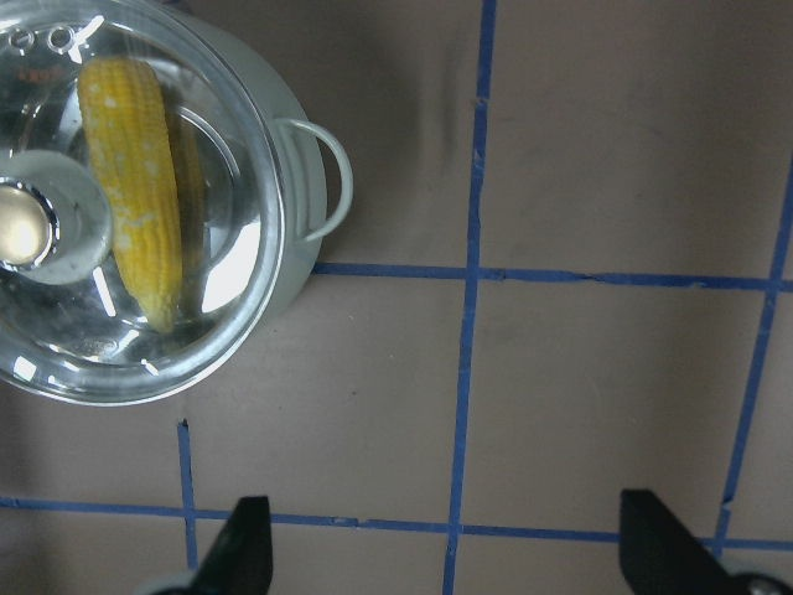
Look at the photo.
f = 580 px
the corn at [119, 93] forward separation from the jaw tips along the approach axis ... 20.5 cm.
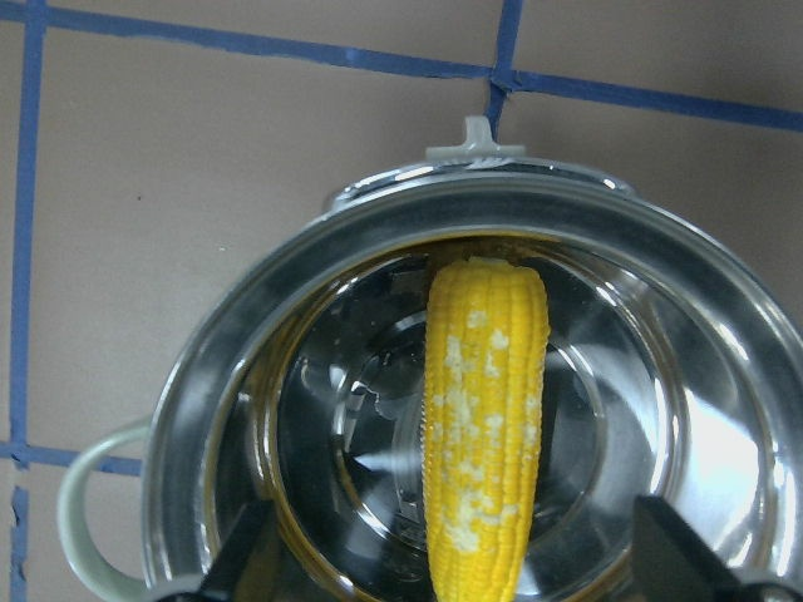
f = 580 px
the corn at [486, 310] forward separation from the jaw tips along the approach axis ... 6.8 cm.
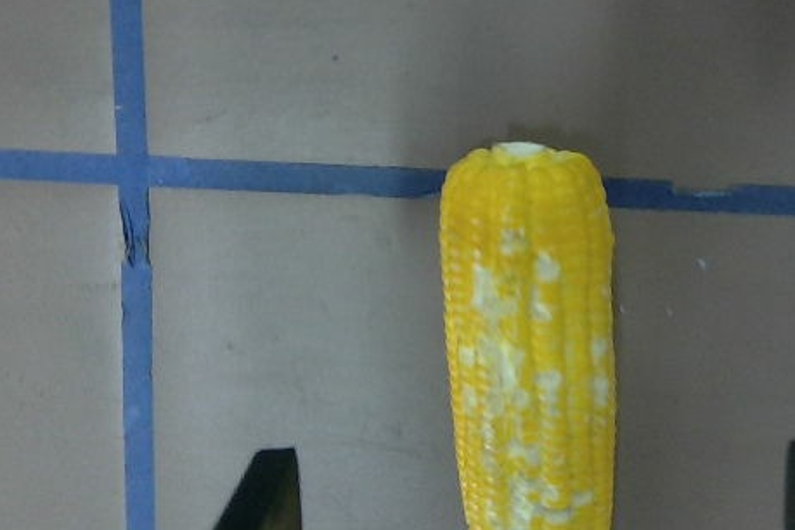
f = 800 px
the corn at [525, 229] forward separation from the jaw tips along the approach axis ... 6.0 cm.
